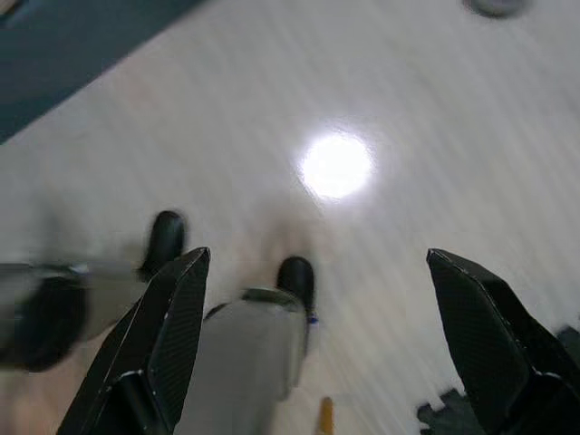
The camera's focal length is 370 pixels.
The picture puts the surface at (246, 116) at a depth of 0.652 m.
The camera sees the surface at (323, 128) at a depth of 0.639 m.
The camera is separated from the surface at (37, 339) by 0.321 m.
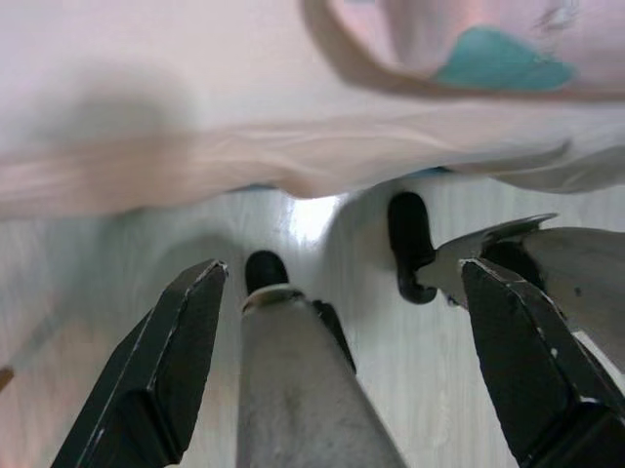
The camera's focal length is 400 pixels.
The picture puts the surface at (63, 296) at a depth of 0.615 m.
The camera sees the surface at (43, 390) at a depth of 0.626 m.
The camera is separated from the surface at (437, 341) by 0.692 m.
